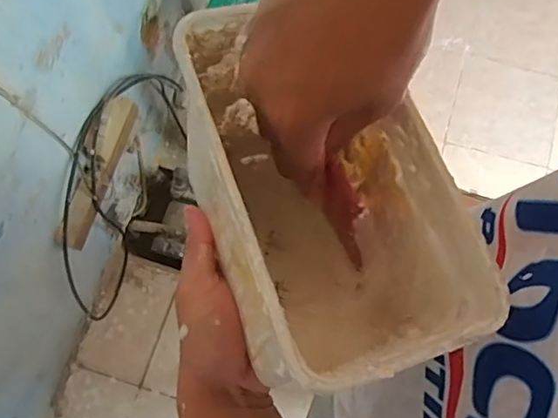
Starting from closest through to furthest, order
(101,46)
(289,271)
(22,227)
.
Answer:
1. (289,271)
2. (22,227)
3. (101,46)

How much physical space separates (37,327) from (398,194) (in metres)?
1.061

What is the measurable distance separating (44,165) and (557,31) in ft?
5.124

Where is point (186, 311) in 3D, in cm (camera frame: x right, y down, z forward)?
(-5.8, 6.4, 33.3)

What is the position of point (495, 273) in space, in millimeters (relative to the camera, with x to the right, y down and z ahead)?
(100, 30, 248)

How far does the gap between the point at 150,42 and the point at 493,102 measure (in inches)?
40.32

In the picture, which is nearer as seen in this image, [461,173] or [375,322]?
[375,322]

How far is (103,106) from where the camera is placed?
3.786 ft

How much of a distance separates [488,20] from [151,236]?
1205 millimetres

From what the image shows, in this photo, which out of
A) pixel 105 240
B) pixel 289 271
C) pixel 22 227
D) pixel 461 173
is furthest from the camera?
pixel 461 173

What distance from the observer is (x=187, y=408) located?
337mm

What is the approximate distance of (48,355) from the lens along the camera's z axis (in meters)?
1.224

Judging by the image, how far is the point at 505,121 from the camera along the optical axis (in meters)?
1.635

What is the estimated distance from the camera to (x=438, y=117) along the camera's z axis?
1.721 m

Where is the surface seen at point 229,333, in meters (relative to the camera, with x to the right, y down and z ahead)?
(-0.030, 0.076, 0.324)

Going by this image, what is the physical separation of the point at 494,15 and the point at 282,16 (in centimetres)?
163.5

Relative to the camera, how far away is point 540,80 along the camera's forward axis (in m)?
1.639

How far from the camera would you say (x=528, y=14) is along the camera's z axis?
1668 mm

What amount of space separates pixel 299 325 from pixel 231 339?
0.153 ft

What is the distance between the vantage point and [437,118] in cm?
172.5

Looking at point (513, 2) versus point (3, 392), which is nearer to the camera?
point (3, 392)

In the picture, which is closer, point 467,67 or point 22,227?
point 22,227

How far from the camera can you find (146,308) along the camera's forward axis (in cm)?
146.2
